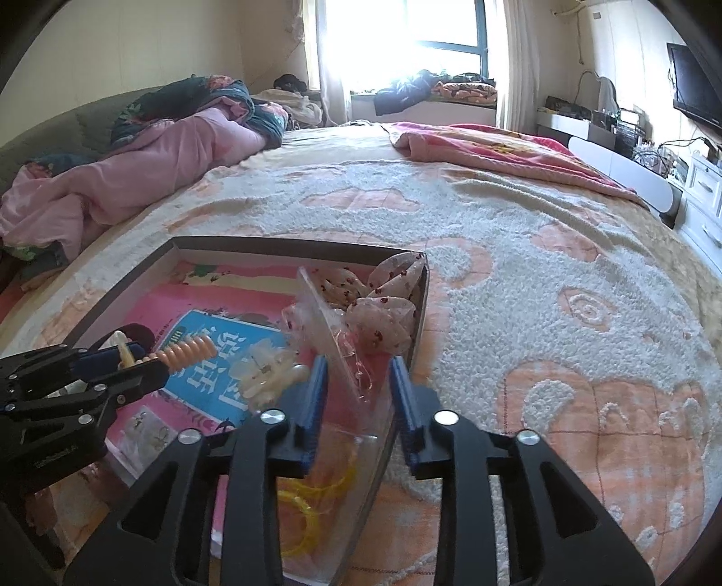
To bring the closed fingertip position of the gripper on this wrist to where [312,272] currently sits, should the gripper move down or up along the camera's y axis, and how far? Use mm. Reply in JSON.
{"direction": "up", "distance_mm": 58}

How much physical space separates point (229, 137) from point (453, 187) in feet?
2.385

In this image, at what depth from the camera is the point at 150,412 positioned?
0.137 m

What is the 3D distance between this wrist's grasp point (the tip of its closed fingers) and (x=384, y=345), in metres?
0.029

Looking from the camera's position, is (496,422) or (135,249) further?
(135,249)

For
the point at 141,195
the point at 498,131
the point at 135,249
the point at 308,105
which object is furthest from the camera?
the point at 308,105

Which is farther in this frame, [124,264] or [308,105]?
[308,105]

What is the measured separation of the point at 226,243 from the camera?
270 mm

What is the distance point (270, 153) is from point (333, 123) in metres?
1.575

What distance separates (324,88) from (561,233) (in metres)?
2.434

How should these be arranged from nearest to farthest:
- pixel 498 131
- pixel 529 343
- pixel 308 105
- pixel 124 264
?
1. pixel 529 343
2. pixel 124 264
3. pixel 498 131
4. pixel 308 105

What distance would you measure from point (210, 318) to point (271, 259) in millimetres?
83

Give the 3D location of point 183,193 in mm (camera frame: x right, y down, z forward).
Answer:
(-447, -265, 574)

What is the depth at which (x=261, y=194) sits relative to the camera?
476 mm

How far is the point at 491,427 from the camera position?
0.441 feet

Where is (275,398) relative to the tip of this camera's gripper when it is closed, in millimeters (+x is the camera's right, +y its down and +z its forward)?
(-45, 18, 8)

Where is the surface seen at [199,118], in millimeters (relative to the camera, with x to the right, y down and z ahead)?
(-486, -548, 615)

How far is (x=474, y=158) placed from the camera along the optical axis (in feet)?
1.718

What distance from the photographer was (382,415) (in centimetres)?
12.5

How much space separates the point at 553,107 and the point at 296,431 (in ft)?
10.100

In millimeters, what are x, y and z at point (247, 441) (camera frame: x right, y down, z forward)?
(-30, 40, 64)

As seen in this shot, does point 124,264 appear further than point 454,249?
Yes

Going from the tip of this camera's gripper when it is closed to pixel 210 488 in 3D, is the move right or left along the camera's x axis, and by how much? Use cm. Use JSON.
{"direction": "left", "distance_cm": 4.2}

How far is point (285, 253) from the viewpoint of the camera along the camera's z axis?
25.1cm

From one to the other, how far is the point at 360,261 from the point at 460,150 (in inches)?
19.48

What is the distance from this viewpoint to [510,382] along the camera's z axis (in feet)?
0.512

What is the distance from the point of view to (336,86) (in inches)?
75.88
